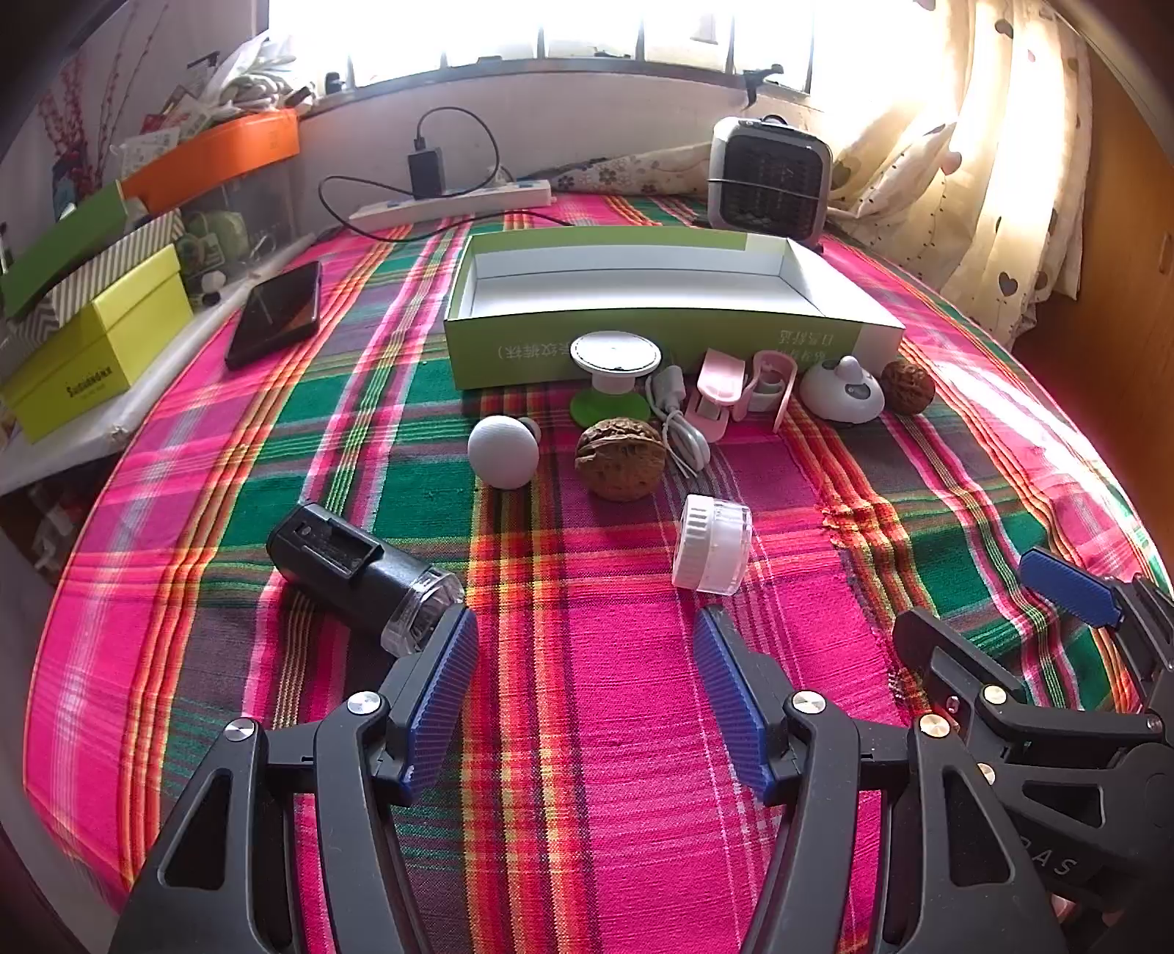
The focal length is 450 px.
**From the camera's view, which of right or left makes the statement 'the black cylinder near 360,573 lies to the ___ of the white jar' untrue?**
right

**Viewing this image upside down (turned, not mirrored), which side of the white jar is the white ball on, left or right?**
right

